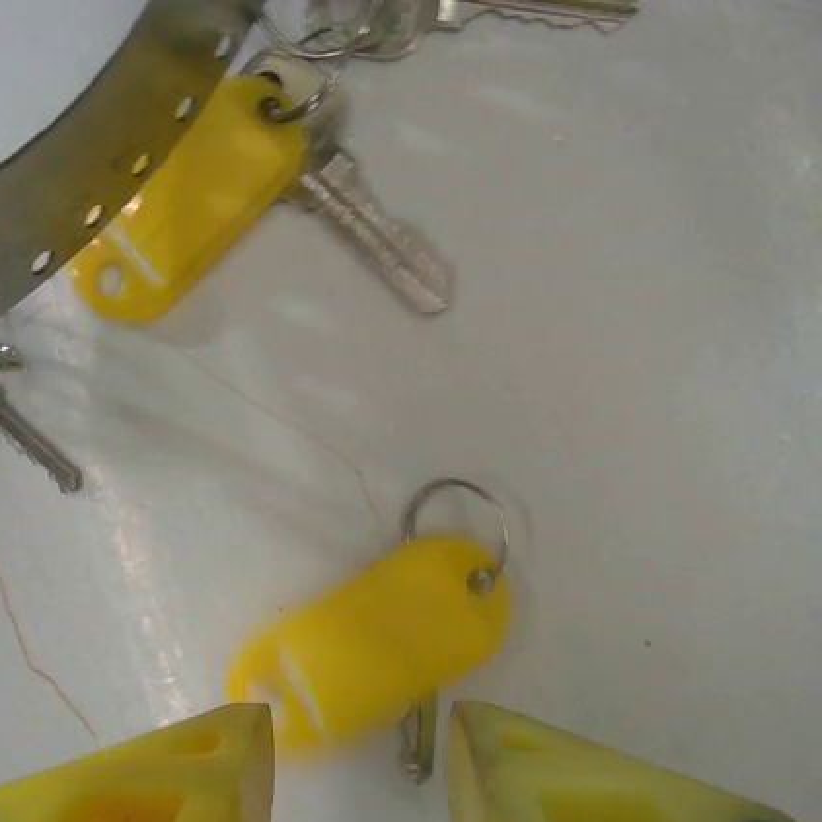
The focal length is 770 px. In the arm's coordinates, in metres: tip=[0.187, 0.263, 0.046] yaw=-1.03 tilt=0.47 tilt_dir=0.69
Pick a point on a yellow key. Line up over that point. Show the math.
Yellow key: pixel (234, 164)
Where the gripper would land: (373, 678)
Offset right in the picture ≈ -0.024 m
Offset up in the picture ≈ 0.083 m
Picture right, in the arm's axes = (cos(yaw), sin(yaw)) = (cos(-1.03), sin(-1.03)) = (0.515, -0.857)
Picture up, in the arm's axes = (-sin(yaw), cos(yaw)) = (0.857, 0.515)
Move = offset right * picture right + offset up * picture up = -0.024 * (0.515, -0.857) + 0.083 * (0.857, 0.515) = (0.059, 0.063) m
Target = tip + move = (0.187, 0.263) + (0.059, 0.063) = (0.246, 0.326) m
Length of the move = sqrt(0.059^2 + 0.063^2) = 0.086 m
Lined up before moving (within 0.02 m)? 0.086 >= 0.02, so no
